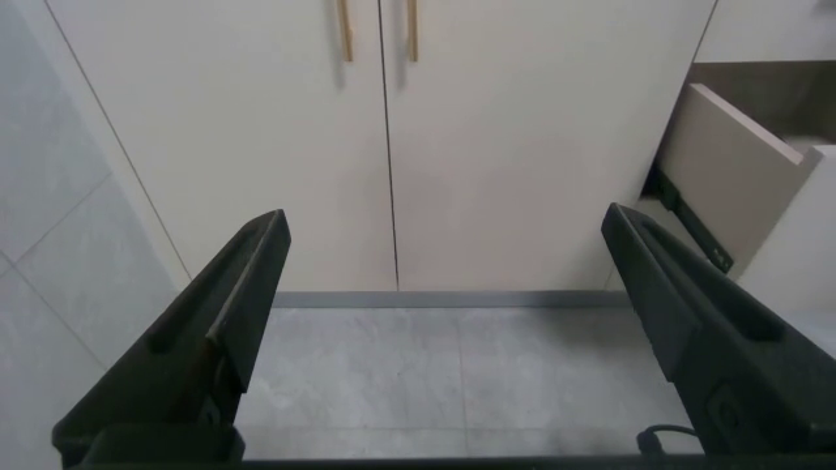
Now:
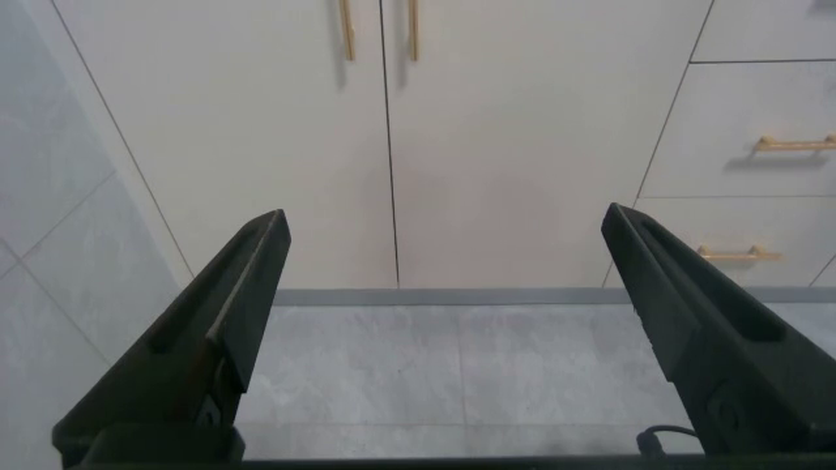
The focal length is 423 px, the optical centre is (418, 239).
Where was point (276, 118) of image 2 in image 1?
[274, 120]
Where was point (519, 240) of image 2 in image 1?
[519, 243]
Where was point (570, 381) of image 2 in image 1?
[571, 384]
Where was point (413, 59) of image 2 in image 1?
[412, 60]
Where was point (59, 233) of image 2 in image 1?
[54, 236]
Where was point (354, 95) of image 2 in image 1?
[353, 97]
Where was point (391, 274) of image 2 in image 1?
[390, 277]
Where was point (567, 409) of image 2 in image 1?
[568, 412]
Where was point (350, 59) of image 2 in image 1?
[349, 60]
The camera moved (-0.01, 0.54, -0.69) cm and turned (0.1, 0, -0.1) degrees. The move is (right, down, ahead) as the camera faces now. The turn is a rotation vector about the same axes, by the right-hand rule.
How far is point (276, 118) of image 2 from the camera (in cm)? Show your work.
Same point in image 1: (274, 120)
Lens distortion: small
Without the rotation = (274, 120) rotated by (-0.1, 0, 0.1) degrees = (274, 121)
Parallax in y = 121 - 118 = 3 px, too small to triangulate
Depth by eye ≈ 61.5 cm
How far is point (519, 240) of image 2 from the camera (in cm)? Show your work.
Same point in image 1: (519, 243)
Lens distortion: small
Without the rotation = (519, 243) rotated by (-0.1, 0, 0.1) degrees = (519, 244)
Parallax in y = 244 - 240 = 4 px, too small to triangulate
Depth by eye ≈ 78.5 cm
